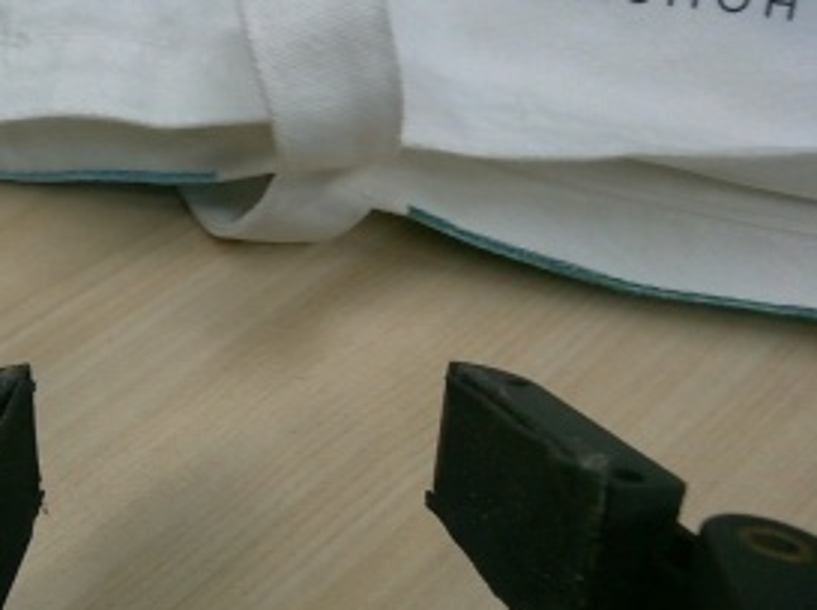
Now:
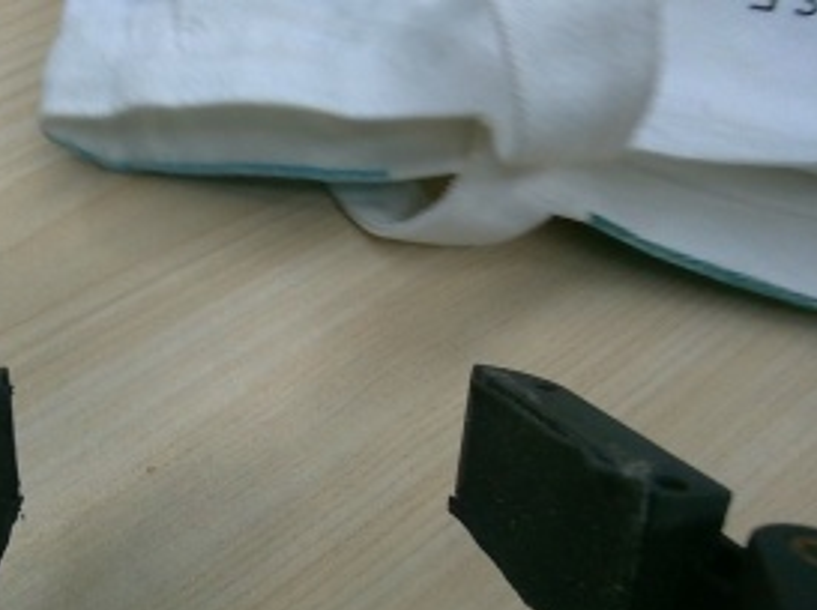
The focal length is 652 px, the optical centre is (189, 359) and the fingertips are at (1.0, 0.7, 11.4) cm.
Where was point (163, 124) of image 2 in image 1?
[10, 135]
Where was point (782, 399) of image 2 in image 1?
[660, 385]
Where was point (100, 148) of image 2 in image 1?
out of view
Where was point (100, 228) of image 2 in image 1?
out of view
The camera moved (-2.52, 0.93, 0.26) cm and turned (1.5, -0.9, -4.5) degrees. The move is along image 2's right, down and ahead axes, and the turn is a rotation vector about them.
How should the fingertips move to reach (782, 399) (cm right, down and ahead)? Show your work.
Match in image 1: (660, 385)
Lens distortion: small
Without the rotation = (660, 385) rotated by (-1.5, 0.9, 4.5) degrees = (673, 440)
Parallax in x = 673 − 782 = -109 px
Pixels from centre = 673 − 189 = 484 px
Depth = (focal length × move right − pixels from centre × move ahead) ÷ parallax = (652 × (-2.52) − 484 × 0.26) ÷ (-109) = (-1643.04 − 125.84) ÷ (-109) = -1768.88 ÷ (-109) = 16.2 cm
Right of the camera ≈ 14.9 cm
Down from the camera ≈ 1.0 cm
From the fingertips = (right, down, depth) − fingertips = (14.9, 1.0, 16.2) − (1.0, 0.7, 11.4) = (13.9, 0.3, 4.8) cm
Between the fingers? no
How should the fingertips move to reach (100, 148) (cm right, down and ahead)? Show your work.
Match in image 1: out of view, so can't triangulate
Depth by eye ≈ 17.9 cm
Right of the camera = (x − centre x) × depth ÷ focal length = (100 − 189) × 17.9 ÷ 652 = -2.4 cm
Down from the camera = (y − centre y) × depth ÷ focal length = (148 − 359) × 17.9 ÷ 652 = -5.8 cm
From the fingertips = (right, down, depth) − fingertips = (-2.4, -5.8, 17.9) − (1.0, 0.7, 11.4) = (-3.4, -6.5, 6.5) cm
Between the fingers? no
